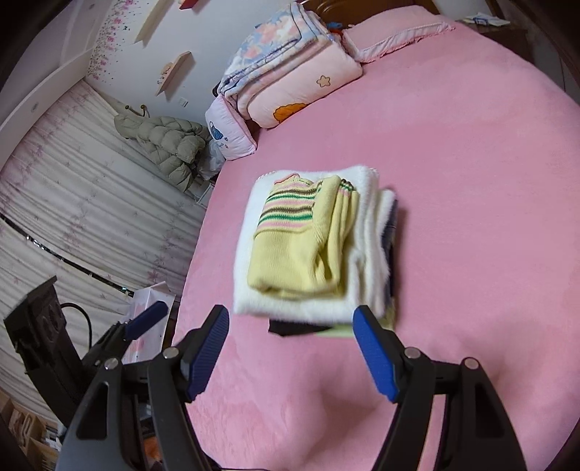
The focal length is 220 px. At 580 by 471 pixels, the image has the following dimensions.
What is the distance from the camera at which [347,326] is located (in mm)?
382

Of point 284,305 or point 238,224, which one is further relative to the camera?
point 238,224

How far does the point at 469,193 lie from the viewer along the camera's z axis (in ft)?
1.009

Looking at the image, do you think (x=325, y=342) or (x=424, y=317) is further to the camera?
(x=325, y=342)

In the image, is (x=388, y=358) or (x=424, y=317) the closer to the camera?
(x=388, y=358)

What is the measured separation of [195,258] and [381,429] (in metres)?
1.031

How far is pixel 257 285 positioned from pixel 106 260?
171.0 cm

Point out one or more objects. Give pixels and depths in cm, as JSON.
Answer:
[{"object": "white fluffy garment", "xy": [366, 254], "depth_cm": 29.3}, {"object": "yellow striped sweater", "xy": [297, 250], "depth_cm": 29.4}]

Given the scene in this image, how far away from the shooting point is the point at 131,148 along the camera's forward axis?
1.476 meters

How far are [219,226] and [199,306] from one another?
37.6 centimetres

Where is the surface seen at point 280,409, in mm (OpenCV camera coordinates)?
(-22, 343, 381)

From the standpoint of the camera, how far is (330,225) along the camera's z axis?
0.937 ft

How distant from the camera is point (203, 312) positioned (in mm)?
765

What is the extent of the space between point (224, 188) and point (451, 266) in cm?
112.5

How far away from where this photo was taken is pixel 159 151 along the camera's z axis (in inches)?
54.18

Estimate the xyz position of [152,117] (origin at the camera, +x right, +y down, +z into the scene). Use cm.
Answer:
(-115.0, -109.9, 133.1)

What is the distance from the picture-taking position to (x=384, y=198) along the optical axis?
34.2 cm

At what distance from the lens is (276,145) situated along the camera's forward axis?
3.109 feet
